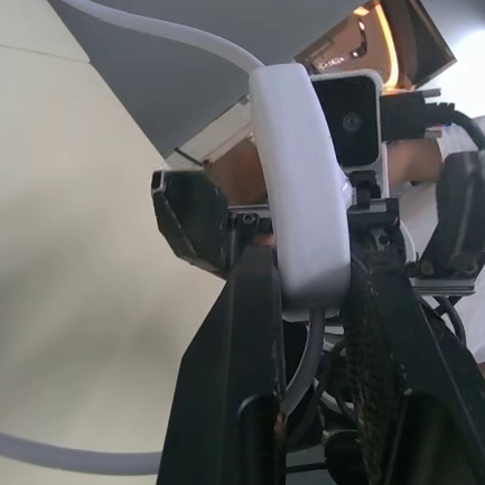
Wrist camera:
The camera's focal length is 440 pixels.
The physical width of the small white oblong plastic switch comes out to 0.015 meters.
The maximum extent of the small white oblong plastic switch is roughly 0.054 meters.
